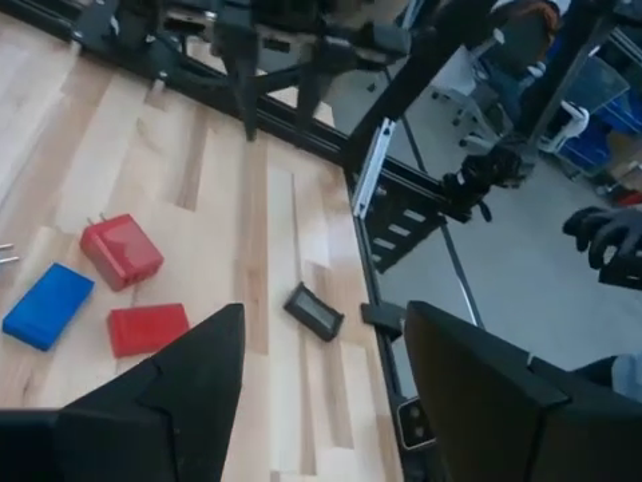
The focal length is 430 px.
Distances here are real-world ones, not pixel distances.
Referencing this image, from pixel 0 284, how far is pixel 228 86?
0.400m

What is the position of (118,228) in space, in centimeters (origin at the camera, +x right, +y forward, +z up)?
(-17.7, 36.7, 1.1)

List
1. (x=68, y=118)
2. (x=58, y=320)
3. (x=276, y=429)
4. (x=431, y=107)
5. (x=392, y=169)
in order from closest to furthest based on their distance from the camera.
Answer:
(x=58, y=320) < (x=276, y=429) < (x=68, y=118) < (x=392, y=169) < (x=431, y=107)

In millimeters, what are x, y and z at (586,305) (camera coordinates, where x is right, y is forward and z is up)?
(1877, 3178, -461)

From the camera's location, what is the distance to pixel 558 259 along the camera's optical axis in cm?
345.5

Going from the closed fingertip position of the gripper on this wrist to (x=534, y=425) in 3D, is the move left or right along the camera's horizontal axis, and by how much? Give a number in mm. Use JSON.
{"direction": "right", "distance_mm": 27}

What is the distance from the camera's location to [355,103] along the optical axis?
3060mm

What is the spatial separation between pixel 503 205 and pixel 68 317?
364.6 centimetres

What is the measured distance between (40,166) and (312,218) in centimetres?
32.1

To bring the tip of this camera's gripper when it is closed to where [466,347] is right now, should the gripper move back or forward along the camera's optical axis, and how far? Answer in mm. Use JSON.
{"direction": "back", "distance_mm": 30}

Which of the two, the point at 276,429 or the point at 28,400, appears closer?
the point at 28,400

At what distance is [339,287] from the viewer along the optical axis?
1.728 feet

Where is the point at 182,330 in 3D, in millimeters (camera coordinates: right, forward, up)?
(-116, 354, -74)

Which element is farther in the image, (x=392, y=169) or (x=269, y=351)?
(x=392, y=169)

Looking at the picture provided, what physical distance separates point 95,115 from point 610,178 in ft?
18.297

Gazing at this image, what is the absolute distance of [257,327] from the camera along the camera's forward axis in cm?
41.9

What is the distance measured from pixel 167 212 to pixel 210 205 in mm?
55

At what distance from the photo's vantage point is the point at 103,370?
1.026 feet

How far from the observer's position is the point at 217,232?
1.538 ft

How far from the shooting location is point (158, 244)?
41.4 centimetres

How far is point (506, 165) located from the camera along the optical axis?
735mm

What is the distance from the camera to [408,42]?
338 mm

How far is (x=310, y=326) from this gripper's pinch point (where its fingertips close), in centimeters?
35.2

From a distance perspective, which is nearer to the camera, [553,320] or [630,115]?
[553,320]

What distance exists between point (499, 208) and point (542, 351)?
53.65 inches

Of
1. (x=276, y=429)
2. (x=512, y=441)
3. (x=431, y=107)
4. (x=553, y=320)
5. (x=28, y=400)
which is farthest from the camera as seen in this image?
(x=431, y=107)

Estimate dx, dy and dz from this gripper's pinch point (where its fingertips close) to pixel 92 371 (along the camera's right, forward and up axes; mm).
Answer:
(-172, 198, -76)
